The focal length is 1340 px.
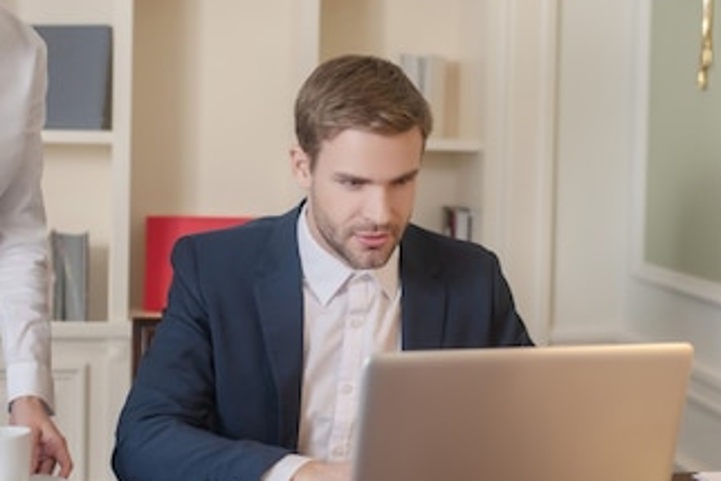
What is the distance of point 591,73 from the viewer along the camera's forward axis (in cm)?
323

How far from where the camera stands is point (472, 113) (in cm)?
340

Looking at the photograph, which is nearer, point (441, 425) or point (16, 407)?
point (441, 425)

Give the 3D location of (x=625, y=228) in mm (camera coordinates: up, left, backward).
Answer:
(31, -646, -3271)

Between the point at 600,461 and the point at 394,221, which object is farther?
the point at 394,221

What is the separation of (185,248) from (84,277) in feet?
4.67

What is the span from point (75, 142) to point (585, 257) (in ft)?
4.15

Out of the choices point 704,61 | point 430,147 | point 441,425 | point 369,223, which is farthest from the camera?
point 430,147

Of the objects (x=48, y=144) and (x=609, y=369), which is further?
(x=48, y=144)

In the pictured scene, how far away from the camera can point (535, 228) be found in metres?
3.25

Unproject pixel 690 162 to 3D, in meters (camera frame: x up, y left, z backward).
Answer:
(0.16, -0.70, -2.84)

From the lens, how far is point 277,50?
135 inches

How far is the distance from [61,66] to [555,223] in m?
1.26

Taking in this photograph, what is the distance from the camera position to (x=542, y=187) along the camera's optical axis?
10.6 ft

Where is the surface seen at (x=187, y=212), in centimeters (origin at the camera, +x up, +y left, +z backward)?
(7, 45, -344)

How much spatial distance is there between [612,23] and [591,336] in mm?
760

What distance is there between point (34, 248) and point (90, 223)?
4.65 ft

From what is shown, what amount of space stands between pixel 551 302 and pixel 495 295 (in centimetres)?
137

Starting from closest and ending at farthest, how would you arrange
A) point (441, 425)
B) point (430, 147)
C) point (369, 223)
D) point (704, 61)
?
point (441, 425) → point (369, 223) → point (704, 61) → point (430, 147)

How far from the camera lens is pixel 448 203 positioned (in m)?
3.56

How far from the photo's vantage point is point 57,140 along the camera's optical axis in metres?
3.14

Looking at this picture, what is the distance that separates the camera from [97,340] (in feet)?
10.5

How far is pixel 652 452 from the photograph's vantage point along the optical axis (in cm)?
138
